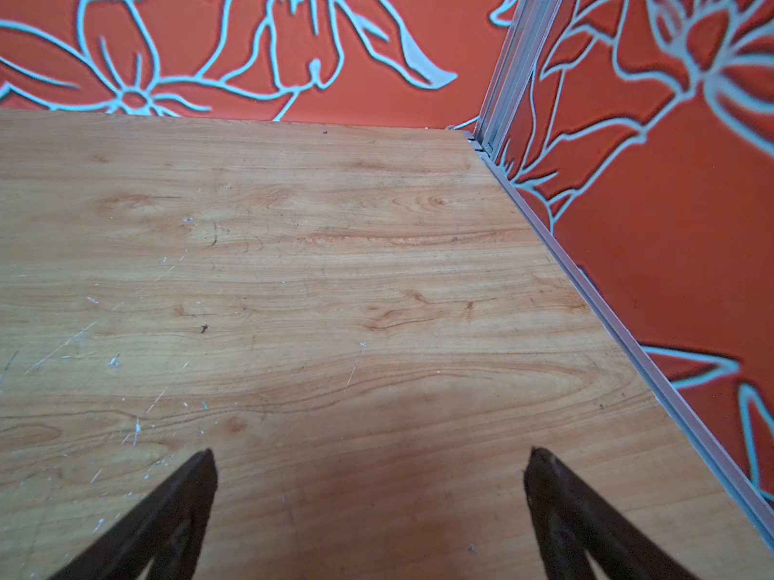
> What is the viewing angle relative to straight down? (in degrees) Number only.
42
